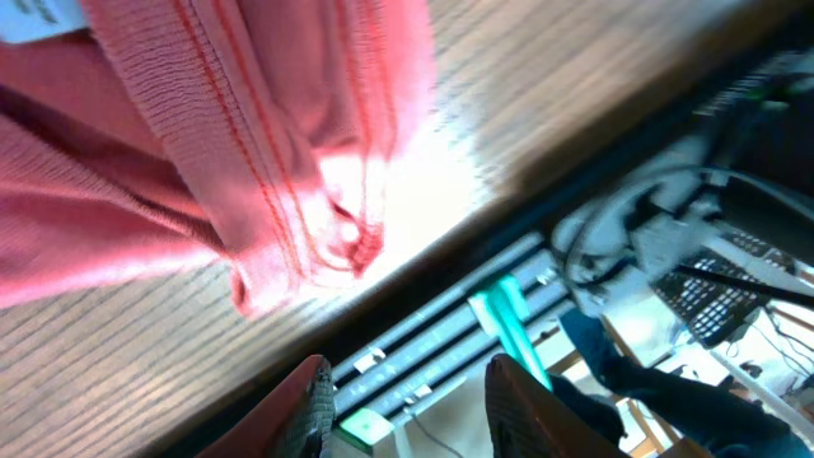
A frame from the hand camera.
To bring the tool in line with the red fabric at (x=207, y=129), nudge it left.
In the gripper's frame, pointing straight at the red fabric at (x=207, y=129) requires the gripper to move up.
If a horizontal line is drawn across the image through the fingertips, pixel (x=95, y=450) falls below it.
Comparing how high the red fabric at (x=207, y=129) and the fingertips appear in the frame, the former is higher.
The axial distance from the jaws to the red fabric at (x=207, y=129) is 2.2 inches.
